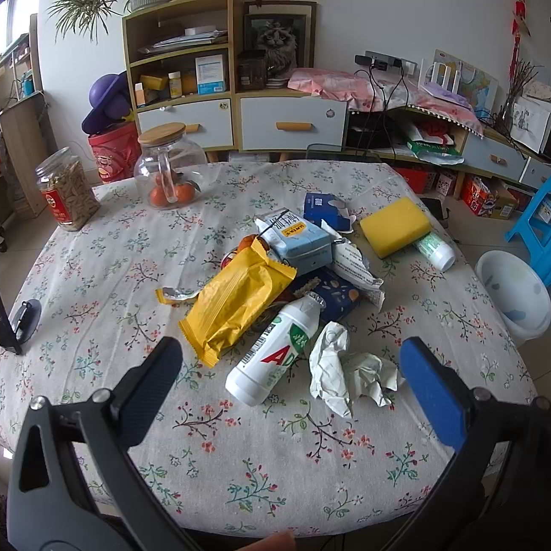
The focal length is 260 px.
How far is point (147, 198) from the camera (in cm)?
39.1
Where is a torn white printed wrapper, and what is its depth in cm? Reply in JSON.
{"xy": [357, 267], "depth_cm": 26.3}
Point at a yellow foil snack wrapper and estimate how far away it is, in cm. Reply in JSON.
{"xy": [236, 303], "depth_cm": 22.9}
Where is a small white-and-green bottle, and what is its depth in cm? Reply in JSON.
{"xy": [435, 251], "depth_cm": 31.6}
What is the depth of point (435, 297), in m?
0.298
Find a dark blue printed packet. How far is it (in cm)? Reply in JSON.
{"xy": [334, 295], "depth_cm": 26.9}
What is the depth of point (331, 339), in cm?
21.2
